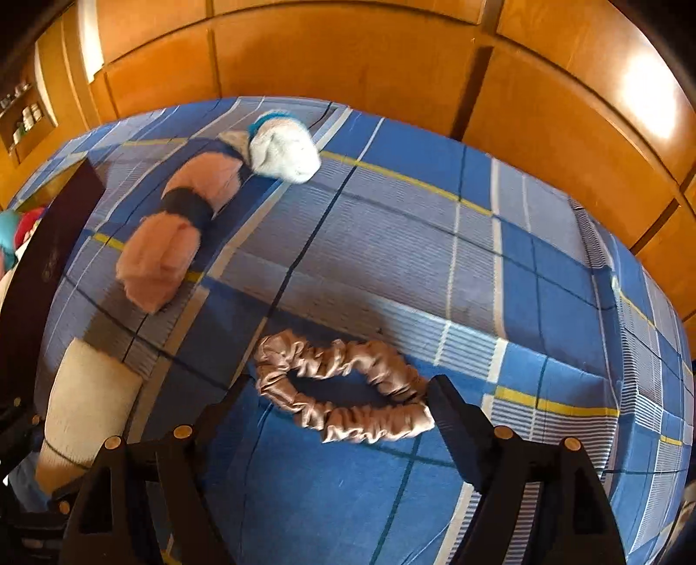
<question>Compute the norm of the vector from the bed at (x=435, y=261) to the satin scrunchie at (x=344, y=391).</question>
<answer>0.104 m</answer>
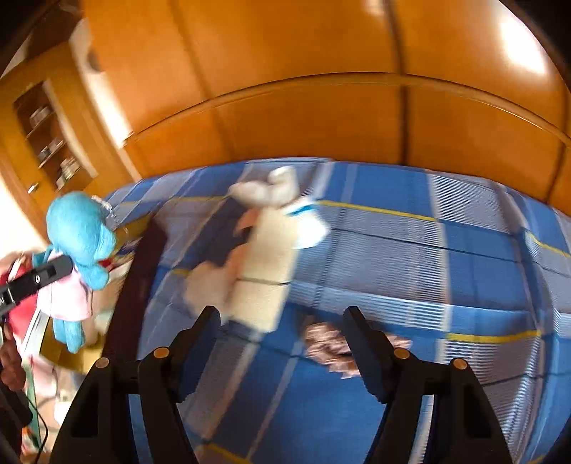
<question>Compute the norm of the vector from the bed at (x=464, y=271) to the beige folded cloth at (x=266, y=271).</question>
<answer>0.216 m</answer>
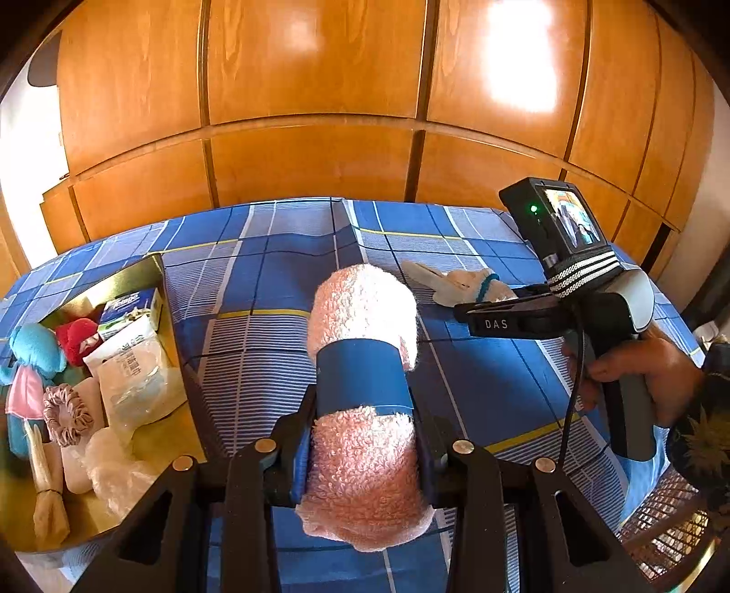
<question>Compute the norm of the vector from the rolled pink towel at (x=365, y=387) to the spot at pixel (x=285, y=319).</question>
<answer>0.180 m</answer>
